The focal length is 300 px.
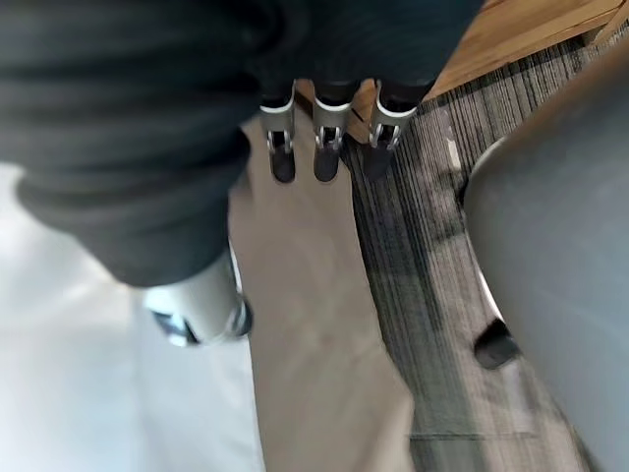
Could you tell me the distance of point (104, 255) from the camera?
0.233ft

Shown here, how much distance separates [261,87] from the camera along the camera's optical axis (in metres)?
0.061

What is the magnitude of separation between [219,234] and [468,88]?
25.04 inches

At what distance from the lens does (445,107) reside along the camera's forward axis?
56.6cm

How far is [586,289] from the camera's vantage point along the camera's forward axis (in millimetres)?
126

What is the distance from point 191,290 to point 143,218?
3.4 centimetres

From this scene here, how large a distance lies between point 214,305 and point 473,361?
0.659m

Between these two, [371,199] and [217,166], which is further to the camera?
[371,199]

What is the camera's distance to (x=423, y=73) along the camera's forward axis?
0.070 meters

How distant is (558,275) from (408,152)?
0.520 m

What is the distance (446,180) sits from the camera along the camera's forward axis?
1.897 feet

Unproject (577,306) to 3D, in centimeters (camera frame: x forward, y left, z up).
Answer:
(13.1, -12.0, -2.6)

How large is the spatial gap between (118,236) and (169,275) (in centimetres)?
2.0

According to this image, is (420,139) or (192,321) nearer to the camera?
(192,321)

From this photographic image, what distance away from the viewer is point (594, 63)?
5.21 inches

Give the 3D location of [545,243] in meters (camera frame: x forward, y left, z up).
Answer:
(0.138, -0.111, 0.002)

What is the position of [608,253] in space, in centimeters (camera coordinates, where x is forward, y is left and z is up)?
(11.6, -12.0, -0.2)

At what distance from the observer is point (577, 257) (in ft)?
0.415

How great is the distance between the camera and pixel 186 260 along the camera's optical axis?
0.256ft

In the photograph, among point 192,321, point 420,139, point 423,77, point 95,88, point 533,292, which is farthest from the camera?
point 420,139

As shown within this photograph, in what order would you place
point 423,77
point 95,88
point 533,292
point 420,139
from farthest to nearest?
point 420,139 > point 533,292 > point 423,77 > point 95,88

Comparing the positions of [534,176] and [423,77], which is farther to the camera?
[534,176]
